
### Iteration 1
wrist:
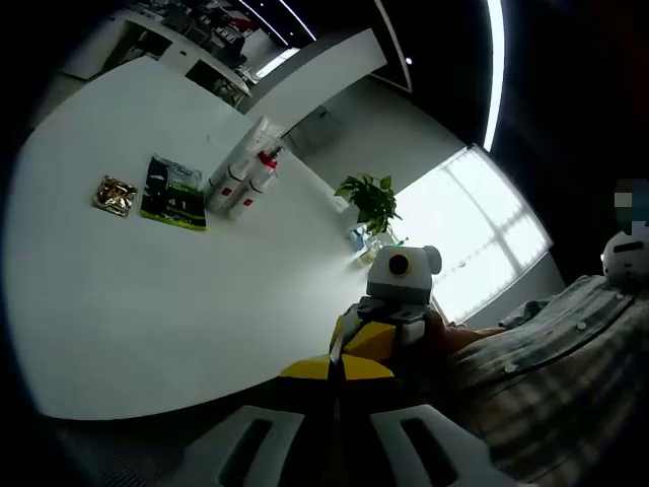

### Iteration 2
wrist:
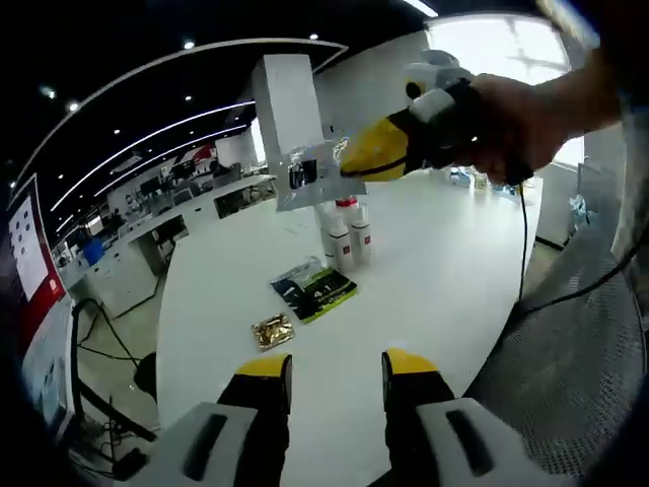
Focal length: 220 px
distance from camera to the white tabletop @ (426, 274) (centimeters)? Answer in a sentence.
The white tabletop @ (426, 274) has a depth from the camera of 36.8 cm.
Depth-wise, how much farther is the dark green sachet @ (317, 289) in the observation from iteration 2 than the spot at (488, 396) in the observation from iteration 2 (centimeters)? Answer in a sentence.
The range offset of the dark green sachet @ (317, 289) in the observation from iteration 2 beyond the spot at (488, 396) in the observation from iteration 2 is 22.7 cm.
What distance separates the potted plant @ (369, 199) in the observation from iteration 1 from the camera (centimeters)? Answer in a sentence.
The range from the camera to the potted plant @ (369, 199) in the observation from iteration 1 is 112.7 cm.
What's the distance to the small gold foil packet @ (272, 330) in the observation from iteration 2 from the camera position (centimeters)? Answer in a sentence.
The distance between the lens and the small gold foil packet @ (272, 330) in the observation from iteration 2 is 31.5 cm.
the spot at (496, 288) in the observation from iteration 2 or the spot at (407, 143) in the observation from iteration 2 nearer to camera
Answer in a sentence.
Between the spot at (496, 288) in the observation from iteration 2 and the spot at (407, 143) in the observation from iteration 2, the lens is nearest to the spot at (407, 143) in the observation from iteration 2.
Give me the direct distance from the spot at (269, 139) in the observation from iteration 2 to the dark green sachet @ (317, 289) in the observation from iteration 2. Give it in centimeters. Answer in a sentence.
The direct distance between the spot at (269, 139) in the observation from iteration 2 and the dark green sachet @ (317, 289) in the observation from iteration 2 works out to 283.5 cm.
